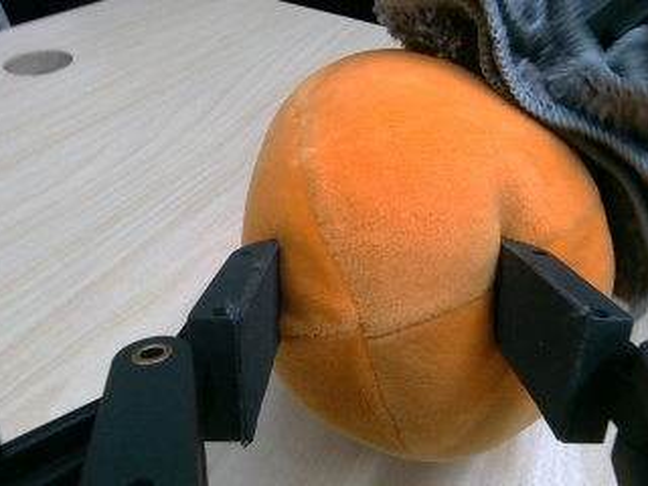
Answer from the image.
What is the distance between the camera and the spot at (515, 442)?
Looks like 0.159 m.
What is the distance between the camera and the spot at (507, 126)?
Looks like 0.105 m.
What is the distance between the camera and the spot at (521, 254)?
Looks like 0.084 m.
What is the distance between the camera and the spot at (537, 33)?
Looks like 0.121 m.
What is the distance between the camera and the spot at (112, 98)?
Looks like 0.332 m.
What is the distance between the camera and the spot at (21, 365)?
Looks like 0.181 m.
